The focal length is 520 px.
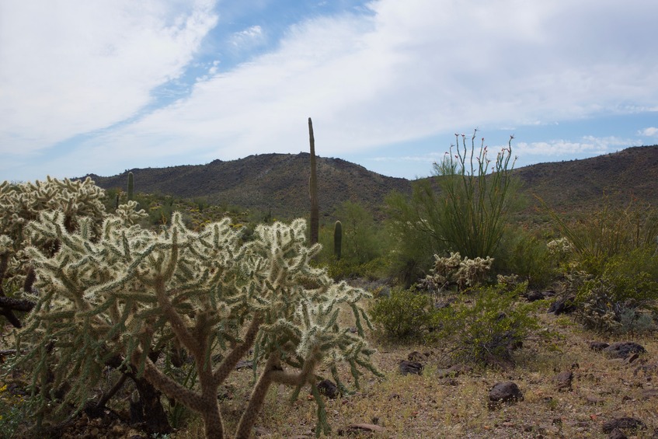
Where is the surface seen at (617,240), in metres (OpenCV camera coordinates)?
(6.45, 0.47, 11.69)

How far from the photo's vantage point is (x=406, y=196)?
1675 cm

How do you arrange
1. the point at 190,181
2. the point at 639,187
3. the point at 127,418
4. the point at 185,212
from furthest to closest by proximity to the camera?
the point at 190,181 > the point at 639,187 > the point at 185,212 > the point at 127,418

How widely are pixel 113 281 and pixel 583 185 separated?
47763 millimetres

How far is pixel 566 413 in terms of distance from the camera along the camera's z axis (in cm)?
495

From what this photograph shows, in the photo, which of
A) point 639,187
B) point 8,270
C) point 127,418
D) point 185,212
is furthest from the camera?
point 639,187

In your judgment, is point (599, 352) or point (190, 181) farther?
point (190, 181)

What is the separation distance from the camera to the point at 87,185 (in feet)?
19.6

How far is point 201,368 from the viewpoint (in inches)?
147

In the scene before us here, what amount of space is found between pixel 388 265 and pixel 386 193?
38465mm

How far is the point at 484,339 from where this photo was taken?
6762mm

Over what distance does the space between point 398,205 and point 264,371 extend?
1128 centimetres

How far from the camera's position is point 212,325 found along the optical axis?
3658 millimetres

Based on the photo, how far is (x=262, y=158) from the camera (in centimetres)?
6406

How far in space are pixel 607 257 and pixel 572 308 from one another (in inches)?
76.9

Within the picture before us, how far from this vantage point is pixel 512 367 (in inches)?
256

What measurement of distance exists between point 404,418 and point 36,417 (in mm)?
3194

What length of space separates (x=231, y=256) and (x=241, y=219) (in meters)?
27.7

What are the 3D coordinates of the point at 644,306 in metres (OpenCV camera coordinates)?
(5.01, 1.38, 8.33)

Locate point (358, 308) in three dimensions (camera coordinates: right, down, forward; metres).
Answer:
(0.22, 0.66, 3.93)

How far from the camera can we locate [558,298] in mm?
9641

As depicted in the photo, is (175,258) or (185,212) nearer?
(175,258)
